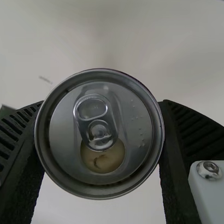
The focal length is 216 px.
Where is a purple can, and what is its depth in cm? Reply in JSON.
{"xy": [63, 142], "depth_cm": 9.0}
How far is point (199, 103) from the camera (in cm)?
30.4
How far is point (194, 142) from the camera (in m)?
0.084
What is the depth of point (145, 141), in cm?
9.0
